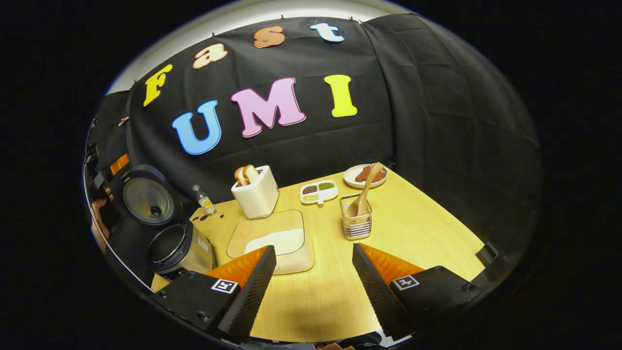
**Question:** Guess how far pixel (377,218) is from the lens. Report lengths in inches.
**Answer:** About 17.2 inches.

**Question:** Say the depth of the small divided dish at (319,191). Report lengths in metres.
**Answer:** 0.672 metres or so.

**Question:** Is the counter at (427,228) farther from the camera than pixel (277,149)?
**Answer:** no

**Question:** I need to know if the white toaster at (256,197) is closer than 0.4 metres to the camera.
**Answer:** no

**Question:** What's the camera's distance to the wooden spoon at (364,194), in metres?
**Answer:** 0.378 metres, roughly.

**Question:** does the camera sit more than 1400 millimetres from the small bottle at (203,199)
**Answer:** no

